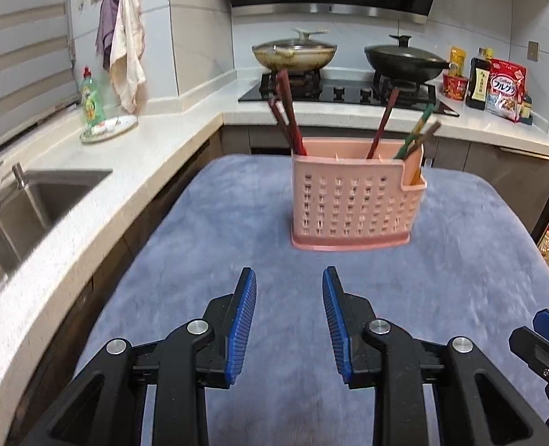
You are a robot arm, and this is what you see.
What distance is the point at (420, 74) from the camera at?
[A] 75.7 centimeters [B] 136.2 centimeters [C] 245.0 centimeters
A
What's the depth to the pink holder @ (355, 202)?
[A] 34.3 centimeters [B] 23.2 centimeters
A
Could you check which is nearer to the camera, the point at (201, 345) or the point at (132, 213)?
[A] the point at (201, 345) [B] the point at (132, 213)
A
The point at (209, 320) or the point at (153, 293): which one is farther away from the camera?
[A] the point at (209, 320) [B] the point at (153, 293)
B
what depth is the point at (199, 346) at
[A] 7.4 centimeters [B] 1.6 centimeters [C] 2.7 centimeters [D] 4.5 centimeters
A
Where along the depth axis is the point at (199, 332), counting from the camera?
[A] 7.7 centimeters [B] 12.1 centimeters
A
